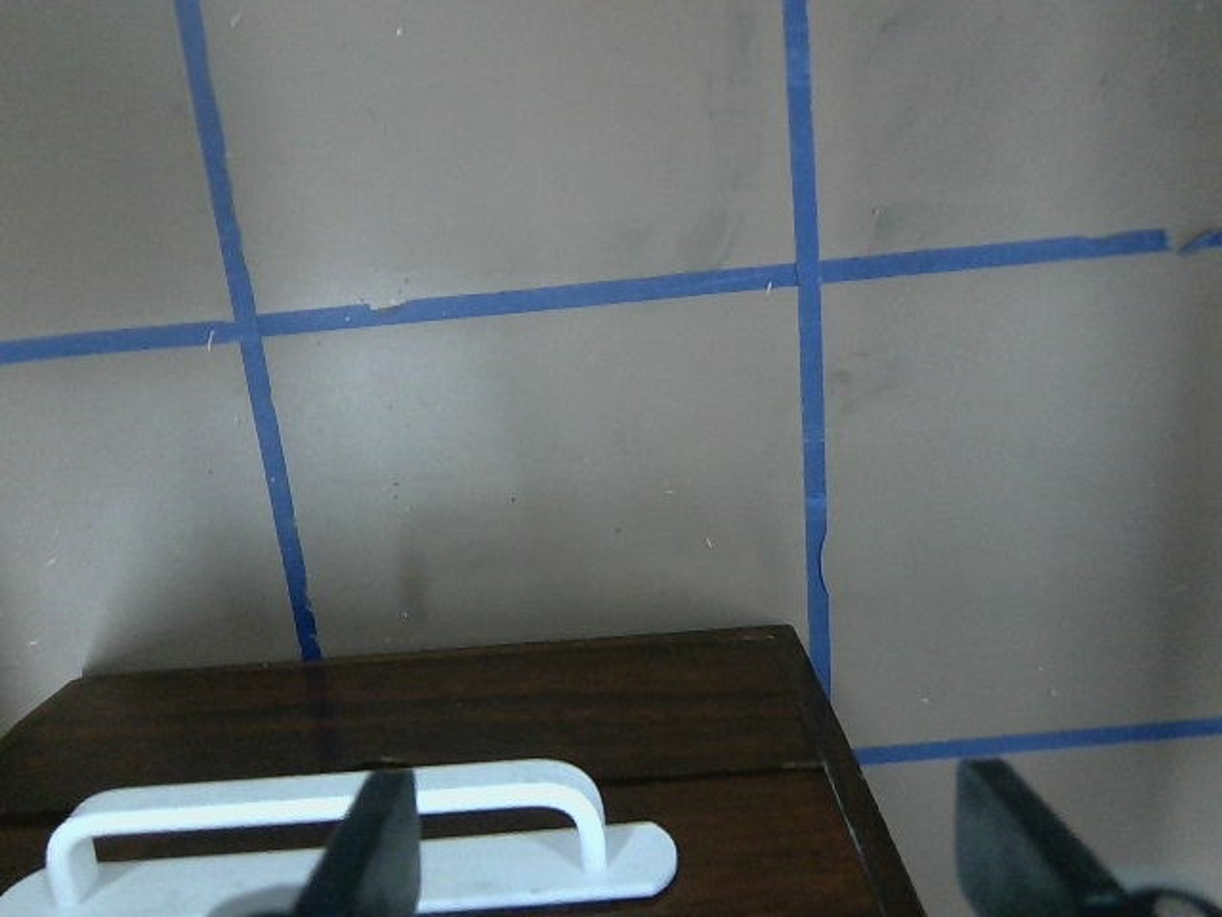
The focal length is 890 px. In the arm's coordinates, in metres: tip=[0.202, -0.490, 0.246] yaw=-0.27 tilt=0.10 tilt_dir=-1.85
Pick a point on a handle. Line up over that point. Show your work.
Handle: at (501, 788)
Going straight down, the gripper lands at: (645, 479)
Error right in the picture: about -0.046 m
Error up in the picture: about -0.054 m
Picture right, in the arm's axes = (cos(yaw), sin(yaw)) = (cos(-0.27), sin(-0.27)) = (0.964, -0.267)
Picture up, in the arm's axes = (-sin(yaw), cos(yaw)) = (0.267, 0.964)
Move = error right * picture right + error up * picture up = -0.046 * (0.964, -0.267) + (-0.054) * (0.267, 0.964) = (-0.059, -0.040) m
New position = tip + move = (0.202, -0.490) + (-0.059, -0.040) = (0.143, -0.530) m
Distance to move = sqrt((-0.059)^2 + (-0.040)^2) = 0.071 m
Lined up to begin with (within 0.02 m)? 0.071 >= 0.02, so no
